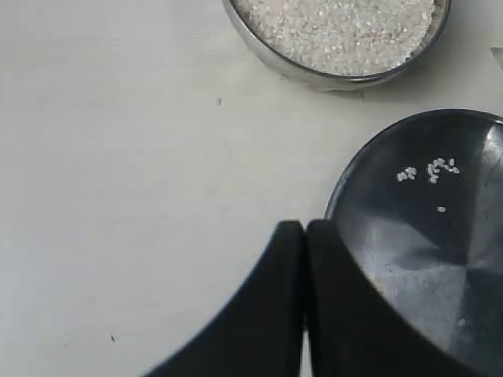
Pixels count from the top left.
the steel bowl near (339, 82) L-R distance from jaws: 0.8 in right
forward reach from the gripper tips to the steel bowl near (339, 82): 6.4 in
